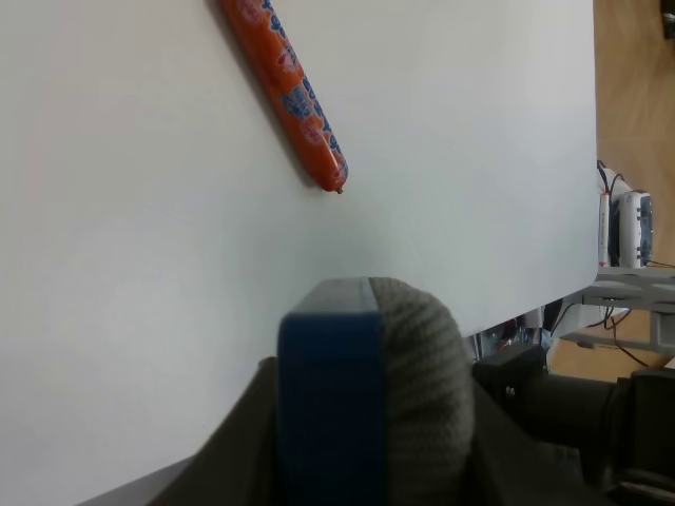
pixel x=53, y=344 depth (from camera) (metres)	0.357
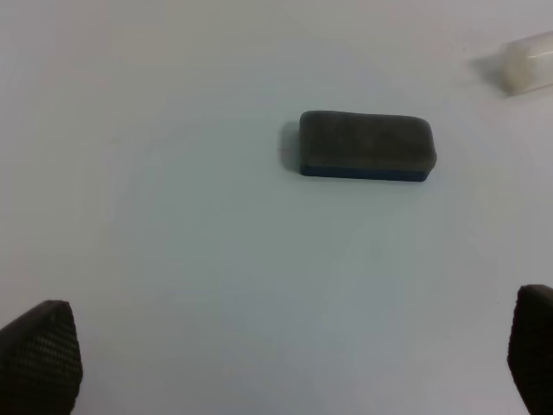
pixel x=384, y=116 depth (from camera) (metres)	0.456
